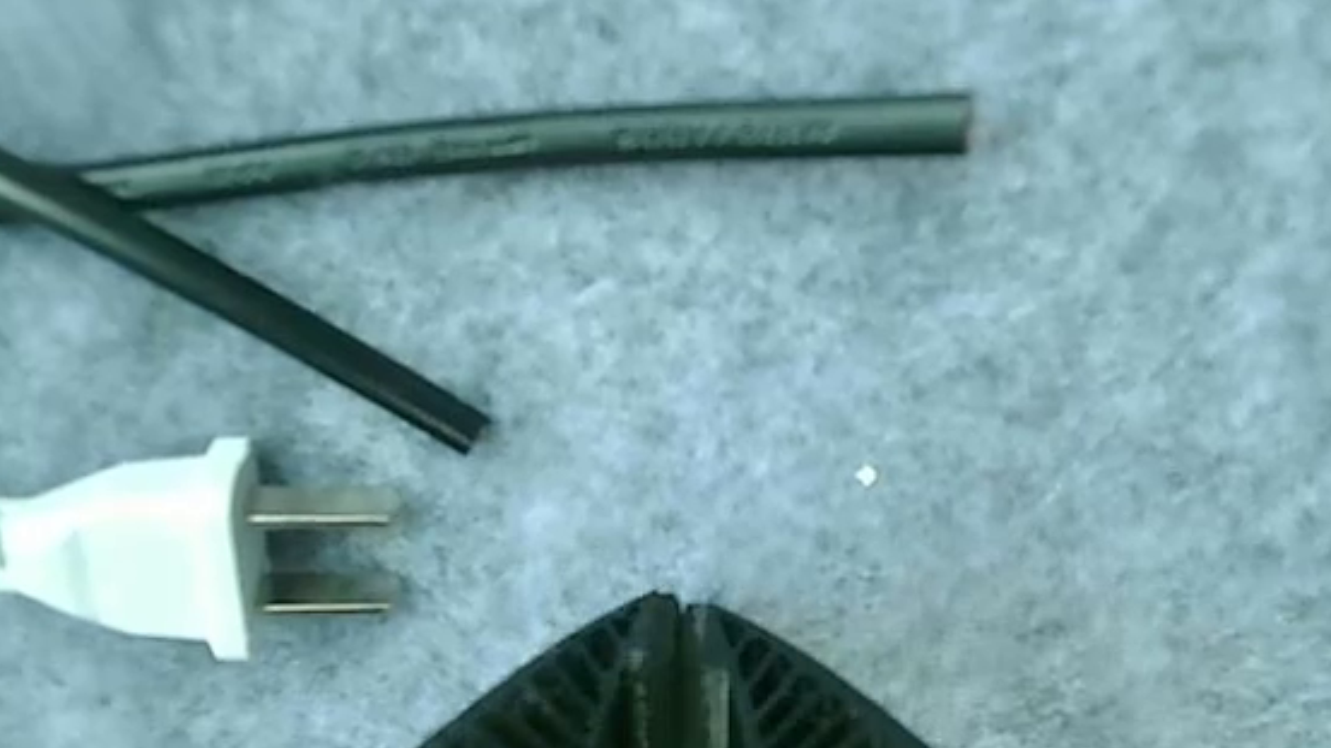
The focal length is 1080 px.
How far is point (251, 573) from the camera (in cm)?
12.0
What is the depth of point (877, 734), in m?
0.101
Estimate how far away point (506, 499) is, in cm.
12.4
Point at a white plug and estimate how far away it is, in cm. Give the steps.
Position in the image: (143, 549)
Opposite edges: (181, 460), (181, 638)
Apparent span = 638 - 460 = 178 px
Actual span: about 2.0 cm
Distance from the camera = focal length * actual span / apparent span = 1080 * 2.0 / 178 = 12.1 cm
